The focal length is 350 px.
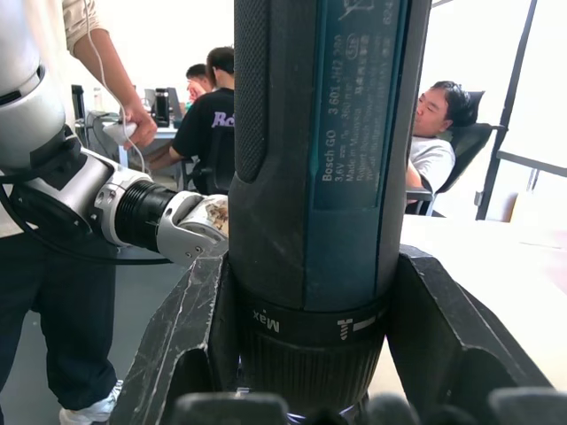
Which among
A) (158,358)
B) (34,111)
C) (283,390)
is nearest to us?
(158,358)

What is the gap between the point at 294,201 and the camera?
6.3 cm

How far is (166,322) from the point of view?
62 millimetres

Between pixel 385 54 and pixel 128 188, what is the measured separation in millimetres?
277

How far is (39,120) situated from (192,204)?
12.2 cm

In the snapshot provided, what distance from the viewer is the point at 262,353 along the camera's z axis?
3.12 inches

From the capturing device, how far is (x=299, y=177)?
0.061m

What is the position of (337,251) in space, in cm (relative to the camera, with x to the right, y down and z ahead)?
(1.0, 0.8, 6.5)

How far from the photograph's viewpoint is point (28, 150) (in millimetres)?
251

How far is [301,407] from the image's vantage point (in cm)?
8.4

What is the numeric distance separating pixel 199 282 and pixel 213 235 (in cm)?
18.9

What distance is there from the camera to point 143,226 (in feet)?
0.924

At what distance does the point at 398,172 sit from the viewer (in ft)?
0.213

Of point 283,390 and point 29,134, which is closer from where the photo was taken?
point 283,390

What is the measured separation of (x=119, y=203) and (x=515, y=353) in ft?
0.948

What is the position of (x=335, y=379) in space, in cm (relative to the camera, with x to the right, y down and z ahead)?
(1.2, 3.9, 7.9)

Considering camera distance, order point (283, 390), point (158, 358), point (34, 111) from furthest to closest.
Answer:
point (34, 111) > point (283, 390) > point (158, 358)

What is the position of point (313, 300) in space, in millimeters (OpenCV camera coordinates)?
(6, 18, 68)

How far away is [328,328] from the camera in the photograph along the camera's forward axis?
2.81 inches

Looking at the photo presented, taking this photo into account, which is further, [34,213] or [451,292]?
[34,213]

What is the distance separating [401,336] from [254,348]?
3.4cm

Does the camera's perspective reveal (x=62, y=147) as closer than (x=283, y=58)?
No

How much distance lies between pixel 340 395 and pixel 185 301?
4.6cm
